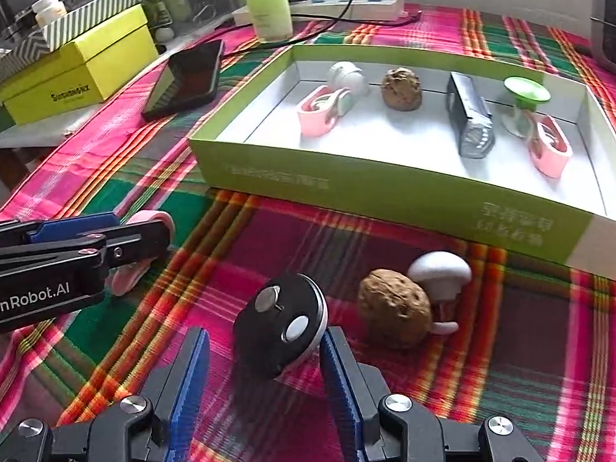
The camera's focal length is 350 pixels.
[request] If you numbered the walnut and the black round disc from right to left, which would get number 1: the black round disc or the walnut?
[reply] The walnut.
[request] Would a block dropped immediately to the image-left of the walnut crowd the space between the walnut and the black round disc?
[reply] Yes.
